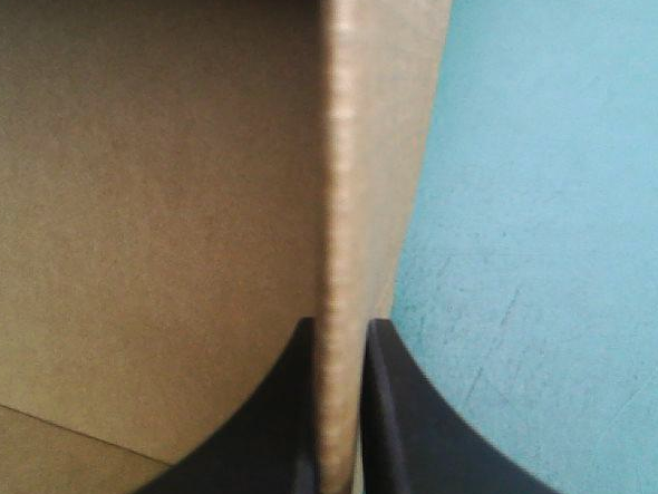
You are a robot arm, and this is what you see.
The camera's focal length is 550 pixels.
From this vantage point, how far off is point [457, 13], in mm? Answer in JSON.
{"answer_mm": 428}

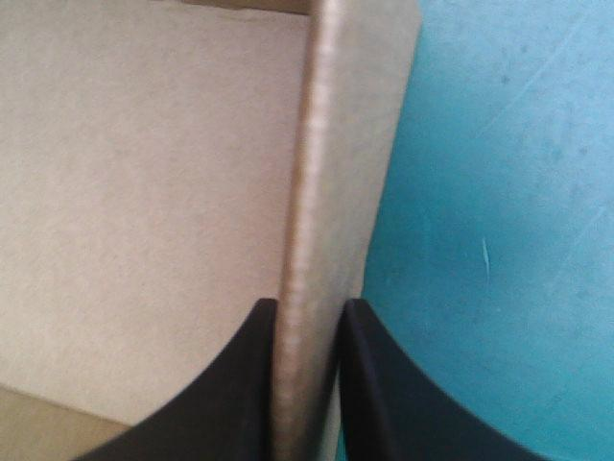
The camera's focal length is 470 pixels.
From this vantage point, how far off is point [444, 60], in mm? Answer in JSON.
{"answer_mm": 152}

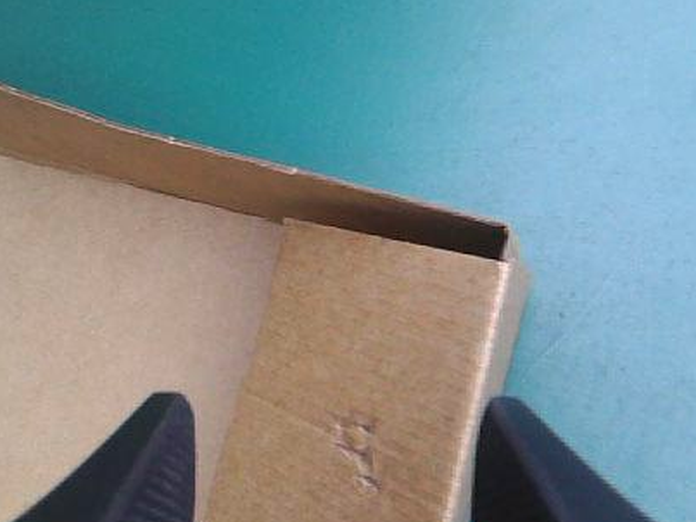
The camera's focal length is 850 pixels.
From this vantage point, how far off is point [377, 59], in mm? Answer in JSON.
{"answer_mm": 396}

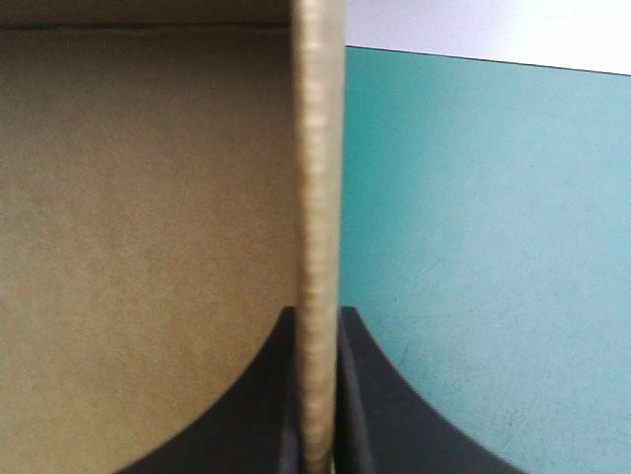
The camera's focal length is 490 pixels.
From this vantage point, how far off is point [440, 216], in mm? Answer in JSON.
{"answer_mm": 417}

